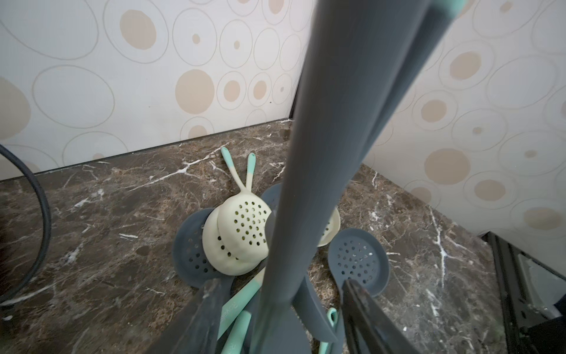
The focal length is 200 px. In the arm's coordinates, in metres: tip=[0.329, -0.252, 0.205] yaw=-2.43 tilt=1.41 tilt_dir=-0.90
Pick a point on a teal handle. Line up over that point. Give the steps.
Teal handle: at (236, 342)
Where the gripper would land: (281, 288)
Gap right in the image ≈ -0.005 m
Gap up in the image ≈ 0.026 m (as if seen from straight overhead; perspective puts the point's pixel below the landing spot)
Image right, in the arm's axes = (cos(yaw), sin(yaw)) = (cos(-2.43), sin(-2.43)) = (-0.757, -0.653)
Image up, in the arm's axes = (-sin(yaw), cos(yaw)) = (0.653, -0.757)
Move = gap right × image right + gap up × image up = -0.005 × (-0.757, -0.653) + 0.026 × (0.653, -0.757) = (0.021, -0.016) m
Goal = tip + move = (0.329, -0.252) + (0.021, -0.016) = (0.350, -0.268) m
Distance to move = √(0.021² + (-0.016)²) = 0.026 m
Lined up to begin with (within 0.02 m)? 0.026 ≥ 0.02, so no
